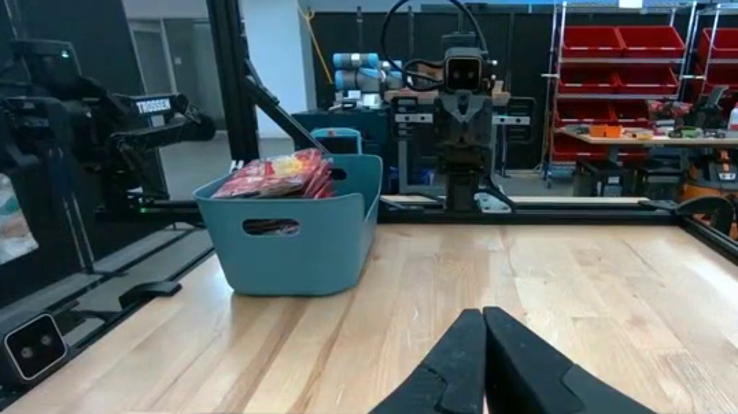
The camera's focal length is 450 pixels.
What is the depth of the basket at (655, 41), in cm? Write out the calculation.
Physical span ~ 45.9 cm
Opposite edges: (624, 42), (682, 42)
Apparent span = 682 - 624 = 58 px
Depth = focal length * physical span / apparent span = 450 * 45.9 / 58 = 356.1 cm
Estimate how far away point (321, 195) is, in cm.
59.7
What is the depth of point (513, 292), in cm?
51.5
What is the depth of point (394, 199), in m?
0.895
